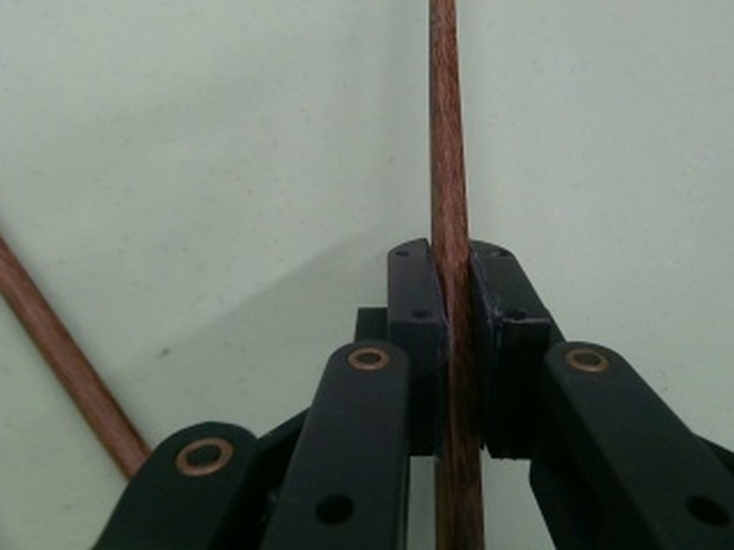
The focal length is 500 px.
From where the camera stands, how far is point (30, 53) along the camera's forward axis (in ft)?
0.406

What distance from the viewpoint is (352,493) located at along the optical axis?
50 millimetres

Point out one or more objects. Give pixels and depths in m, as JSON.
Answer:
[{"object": "slanted brown stick", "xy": [28, 310], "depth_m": 0.105}, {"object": "pale tray floor", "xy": [654, 150], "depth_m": 0.151}]

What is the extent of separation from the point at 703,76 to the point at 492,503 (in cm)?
16.1

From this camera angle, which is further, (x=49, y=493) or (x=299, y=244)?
(x=299, y=244)

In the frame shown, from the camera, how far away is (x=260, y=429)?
10.5 centimetres

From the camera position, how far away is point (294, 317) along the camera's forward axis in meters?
0.114

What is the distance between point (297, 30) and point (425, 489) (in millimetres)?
122

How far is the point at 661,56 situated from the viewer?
16.4 centimetres

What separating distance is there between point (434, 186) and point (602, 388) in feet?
0.190

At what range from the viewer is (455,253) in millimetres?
97

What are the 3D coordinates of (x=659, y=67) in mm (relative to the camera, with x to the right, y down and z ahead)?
(100, -71, 163)

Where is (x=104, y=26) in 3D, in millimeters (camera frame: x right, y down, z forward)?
(-66, -63, 129)

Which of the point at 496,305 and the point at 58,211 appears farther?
the point at 58,211

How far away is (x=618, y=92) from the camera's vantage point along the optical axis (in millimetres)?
155

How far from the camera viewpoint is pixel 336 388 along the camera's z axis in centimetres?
6.6

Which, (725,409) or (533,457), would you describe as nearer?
(533,457)

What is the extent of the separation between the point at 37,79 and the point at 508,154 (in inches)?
4.72
